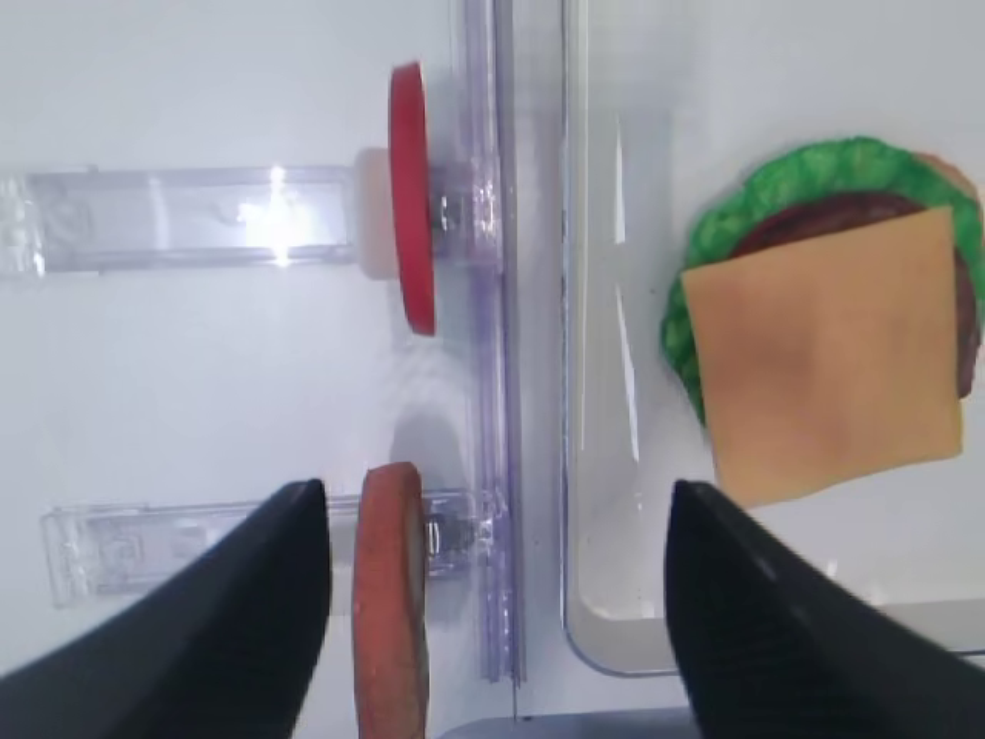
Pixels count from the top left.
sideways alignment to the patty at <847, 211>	right by 11.5cm
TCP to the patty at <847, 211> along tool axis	14.1cm
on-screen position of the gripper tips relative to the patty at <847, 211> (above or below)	below
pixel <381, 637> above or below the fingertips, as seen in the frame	below
